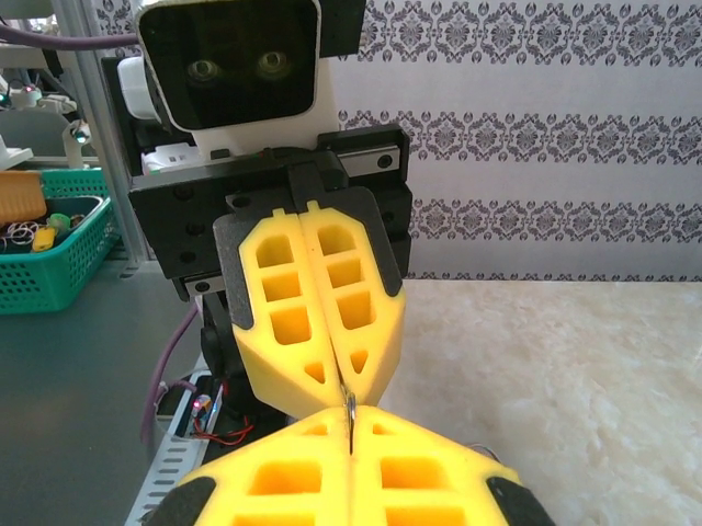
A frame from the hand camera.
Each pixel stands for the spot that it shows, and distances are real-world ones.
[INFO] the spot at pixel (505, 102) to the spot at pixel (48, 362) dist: 67.2 centimeters
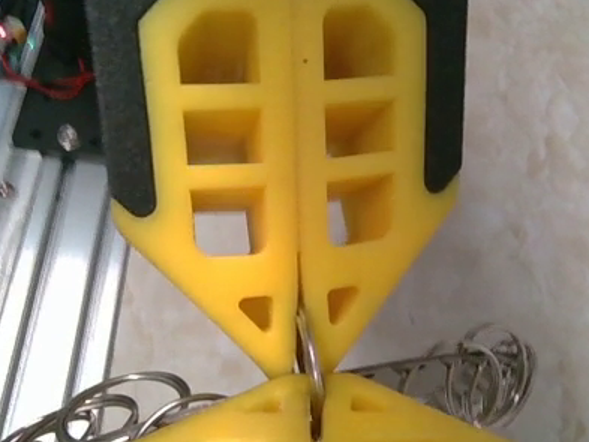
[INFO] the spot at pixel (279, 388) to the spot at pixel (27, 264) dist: 29.5 centimeters
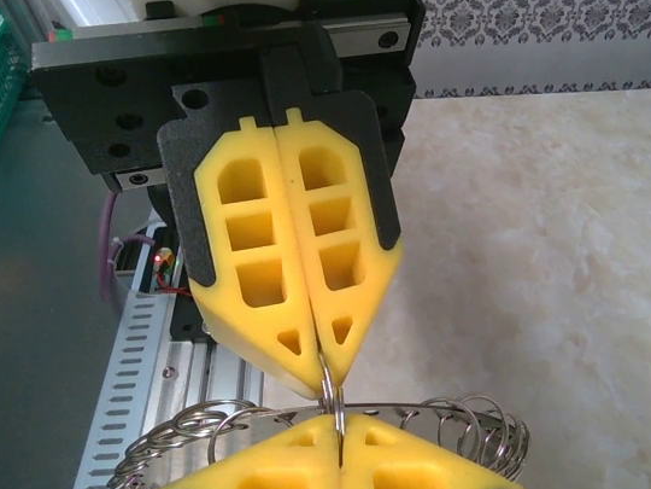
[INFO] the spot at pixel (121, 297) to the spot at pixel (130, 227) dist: 9.1 centimeters
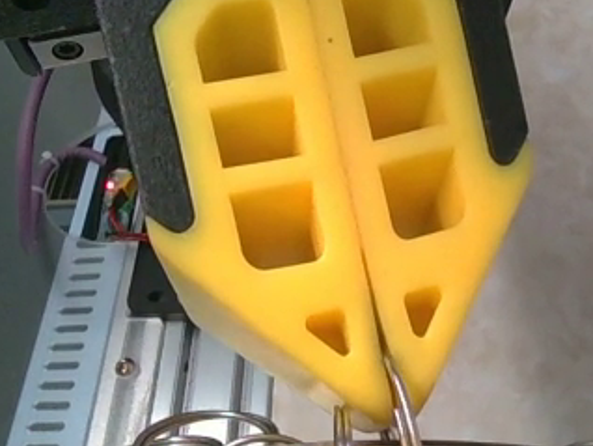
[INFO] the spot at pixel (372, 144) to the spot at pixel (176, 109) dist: 2.5 centimeters
